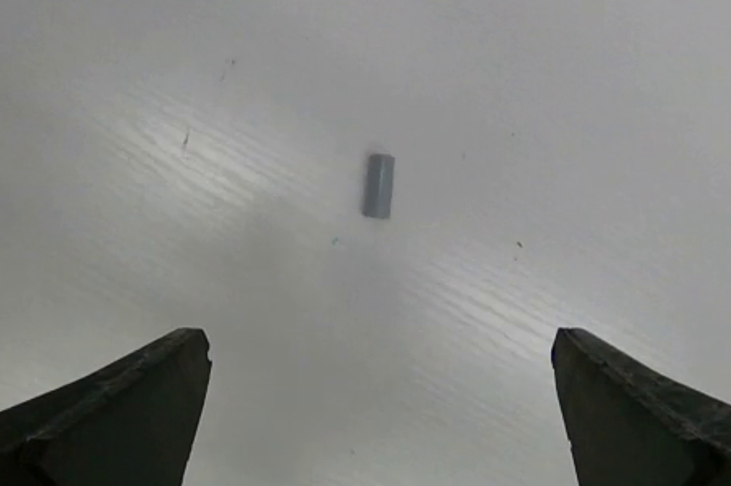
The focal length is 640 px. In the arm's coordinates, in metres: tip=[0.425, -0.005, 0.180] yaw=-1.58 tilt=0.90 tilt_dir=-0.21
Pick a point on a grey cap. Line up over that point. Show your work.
Grey cap: pixel (380, 185)
Where the gripper would land: (312, 300)
Error right in the picture ≈ 0.032 m
Error up in the picture ≈ 0.055 m
Picture right, in the arm's axes = (cos(yaw), sin(yaw)) = (cos(-1.58), sin(-1.58)) = (-0.009, -1.000)
Picture up, in the arm's axes = (-sin(yaw), cos(yaw)) = (1.000, -0.009)
Move = error right * picture right + error up * picture up = 0.032 * (-0.009, -1.000) + 0.055 * (1.000, -0.009) = (0.055, -0.032) m
Goal = tip + move = (0.425, -0.005) + (0.055, -0.032) = (0.480, -0.037) m
Length of the move = sqrt(0.055^2 + (-0.032)^2) = 0.064 m
Lined up before the move (within 0.02 m)? 0.064 >= 0.02, so no
